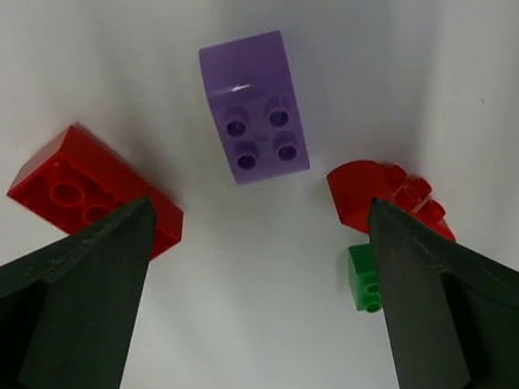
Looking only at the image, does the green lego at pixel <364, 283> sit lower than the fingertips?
Yep
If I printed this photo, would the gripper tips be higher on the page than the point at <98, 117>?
Nope
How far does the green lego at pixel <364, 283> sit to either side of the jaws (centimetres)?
Right 5.0 centimetres
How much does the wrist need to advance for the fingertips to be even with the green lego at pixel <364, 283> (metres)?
About 0.019 metres
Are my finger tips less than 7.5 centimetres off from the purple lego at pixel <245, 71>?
Yep
